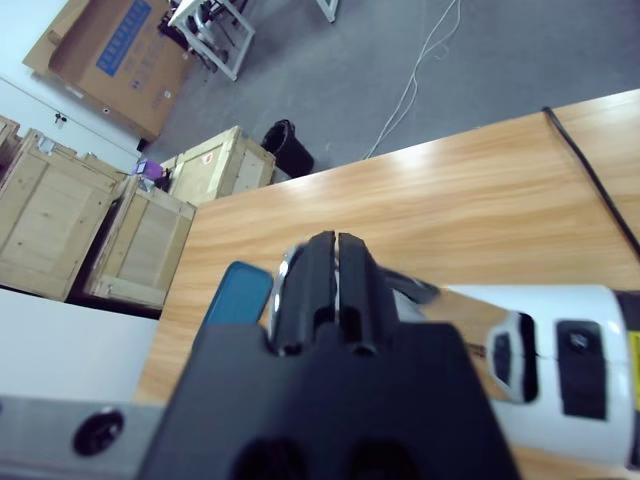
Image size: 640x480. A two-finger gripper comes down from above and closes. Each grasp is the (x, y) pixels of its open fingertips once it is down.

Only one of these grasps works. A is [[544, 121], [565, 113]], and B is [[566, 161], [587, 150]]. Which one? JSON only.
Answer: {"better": "B", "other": "off_balance"}

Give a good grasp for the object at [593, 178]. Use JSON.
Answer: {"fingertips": [[561, 156], [585, 146]]}

